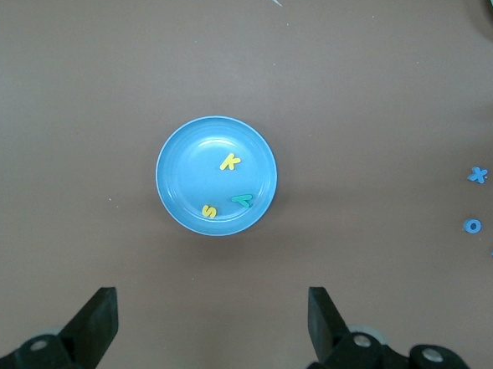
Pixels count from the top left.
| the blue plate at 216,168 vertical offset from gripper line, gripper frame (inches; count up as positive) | +1.3 |
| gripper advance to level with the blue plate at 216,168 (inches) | 15.1 |
